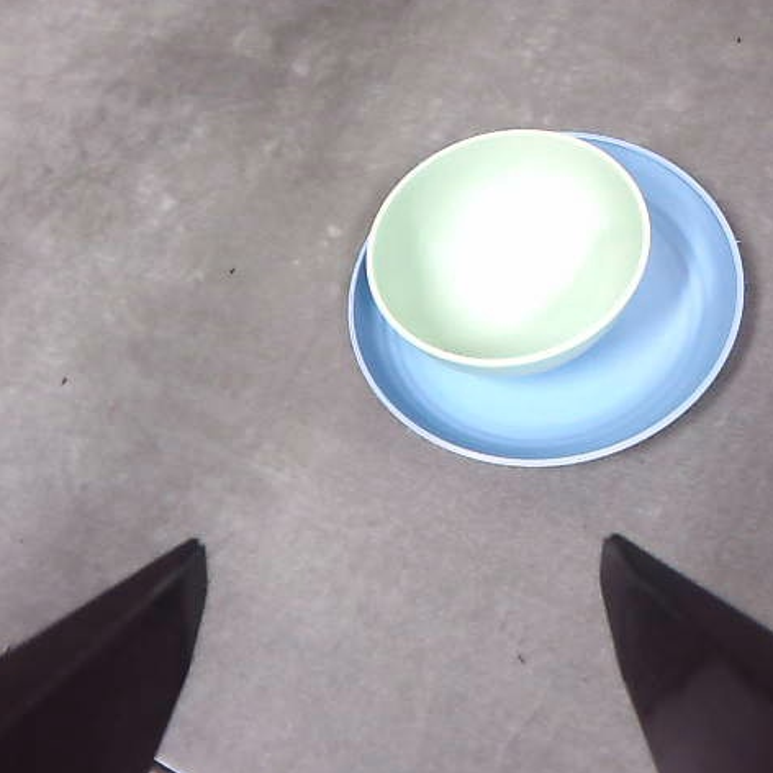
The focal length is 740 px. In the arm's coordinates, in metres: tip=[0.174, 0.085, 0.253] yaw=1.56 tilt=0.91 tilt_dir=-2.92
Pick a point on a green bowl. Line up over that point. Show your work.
Green bowl: pixel (508, 246)
Where the gripper would land: (546, 707)
Gap right in the image ≈ -0.001 m
Gap up in the image ≈ 0.241 m
Image right, in the arm's axes = (cos(yaw), sin(yaw)) = (cos(1.56), sin(1.56)) = (0.011, 1.000)
Image up, in the arm's axes = (-sin(yaw), cos(yaw)) = (-1.000, 0.011)
Move = gap right × image right + gap up × image up = -0.001 × (0.011, 1.000) + 0.241 × (-1.000, 0.011) = (-0.241, 0.002) m
New position = tip + move = (0.174, 0.085) + (-0.241, 0.002) = (-0.067, 0.087) m
Distance to move = √((-0.241)² + 0.002²) = 0.241 m
Lined up to begin with (within 0.02 m)? 0.241 ≥ 0.02, so no
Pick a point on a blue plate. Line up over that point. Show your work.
Blue plate: pixel (677, 362)
Where the gripper would land: (546, 707)
Gap right in the image ≈ 0.078 m
Gap up in the image ≈ 0.156 m
Image right, in the arm's axes = (cos(yaw), sin(yaw)) = (cos(1.56), sin(1.56)) = (0.011, 1.000)
Image up, in the arm's axes = (-sin(yaw), cos(yaw)) = (-1.000, 0.011)
Move = gap right × image right + gap up × image up = 0.078 × (0.011, 1.000) + 0.156 × (-1.000, 0.011) = (-0.155, 0.080) m
New position = tip + move = (0.174, 0.085) + (-0.155, 0.080) = (0.019, 0.165) m
Distance to move = √((-0.155)² + 0.080²) = 0.174 m
Lined up to begin with (within 0.02 m)? 0.174 ≥ 0.02, so no
